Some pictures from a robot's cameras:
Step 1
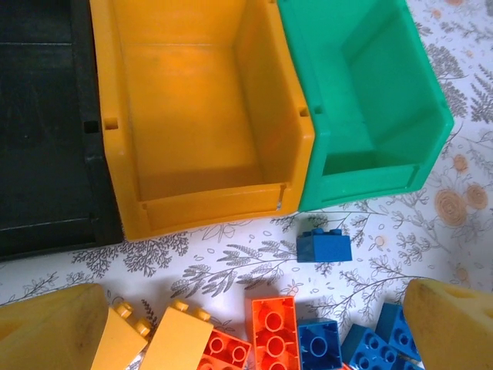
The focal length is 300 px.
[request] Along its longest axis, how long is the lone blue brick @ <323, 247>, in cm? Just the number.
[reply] 4.3
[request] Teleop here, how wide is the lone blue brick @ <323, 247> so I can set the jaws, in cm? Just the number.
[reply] 2.5
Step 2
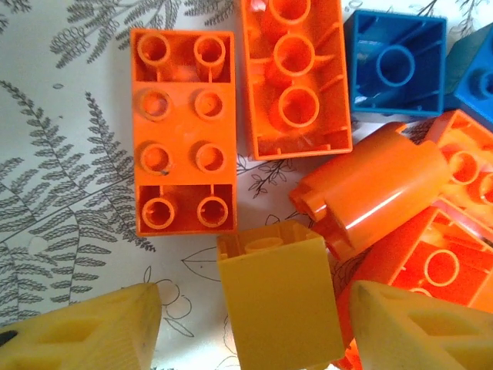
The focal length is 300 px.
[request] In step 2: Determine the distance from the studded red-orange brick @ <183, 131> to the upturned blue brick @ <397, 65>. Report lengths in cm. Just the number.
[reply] 7.6
